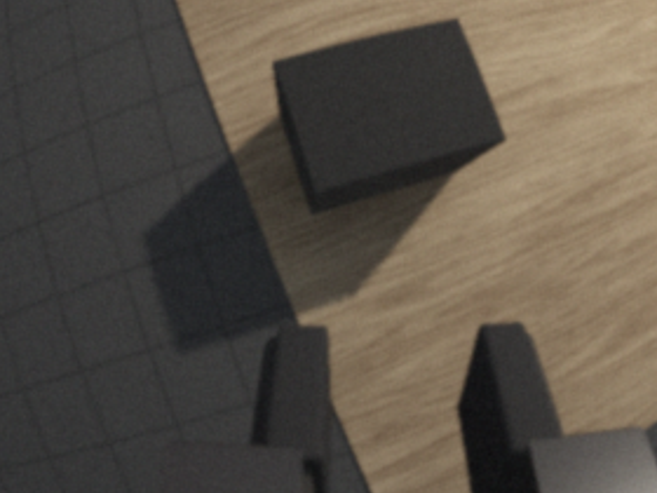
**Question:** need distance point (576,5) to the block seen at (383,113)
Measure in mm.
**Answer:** 182

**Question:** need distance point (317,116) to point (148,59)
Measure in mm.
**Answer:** 124

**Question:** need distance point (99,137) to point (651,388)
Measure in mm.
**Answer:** 341

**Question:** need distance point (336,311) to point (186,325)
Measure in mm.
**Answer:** 74

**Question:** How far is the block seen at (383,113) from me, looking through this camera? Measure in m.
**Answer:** 0.176

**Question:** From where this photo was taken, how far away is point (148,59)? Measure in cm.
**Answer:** 24.1

